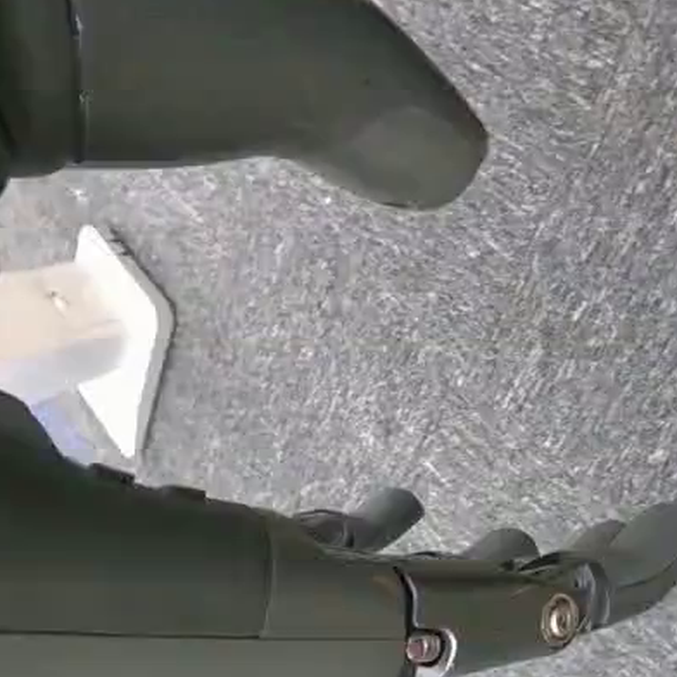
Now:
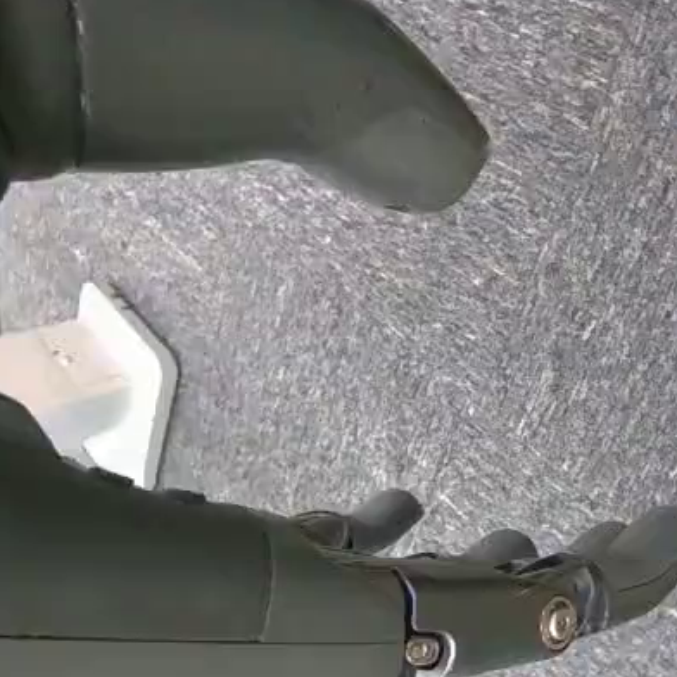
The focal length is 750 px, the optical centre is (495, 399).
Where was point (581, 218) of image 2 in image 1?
[578, 199]
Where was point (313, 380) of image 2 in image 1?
[306, 339]
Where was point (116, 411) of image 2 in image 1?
[111, 357]
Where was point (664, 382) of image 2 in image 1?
[648, 368]
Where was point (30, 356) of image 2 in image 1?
[26, 298]
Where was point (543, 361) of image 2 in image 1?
[532, 338]
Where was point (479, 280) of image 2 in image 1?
[474, 253]
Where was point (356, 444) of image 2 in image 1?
[346, 406]
